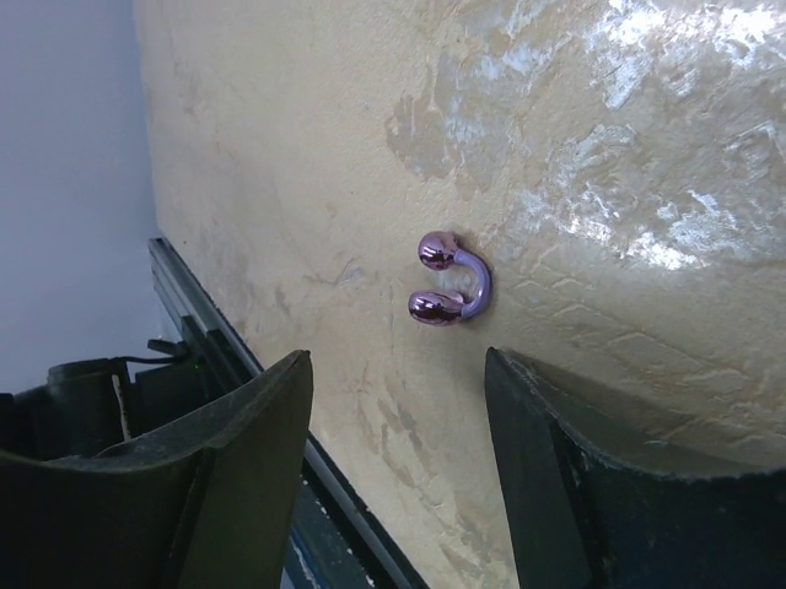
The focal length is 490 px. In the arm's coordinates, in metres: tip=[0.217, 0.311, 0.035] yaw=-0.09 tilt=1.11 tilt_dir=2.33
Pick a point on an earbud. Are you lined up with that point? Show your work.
Earbud: pixel (432, 307)
Going straight down, the gripper lands at: (461, 345)
Offset right in the image ≈ 0.002 m
Offset up in the image ≈ 0.016 m
Image right, in the arm's axes = (cos(yaw), sin(yaw)) = (cos(-0.09), sin(-0.09)) = (0.996, -0.090)
Image up, in the arm's axes = (-sin(yaw), cos(yaw)) = (0.090, 0.996)
Move = offset right × image right + offset up × image up = 0.002 × (0.996, -0.090) + 0.016 × (0.090, 0.996) = (0.003, 0.016) m
Goal = tip + move = (0.217, 0.311) + (0.003, 0.016) = (0.220, 0.327) m
Length of the move = √(0.003² + 0.016²) = 0.016 m
Lined up (within 0.02 m)? 0.016 < 0.02, so yes
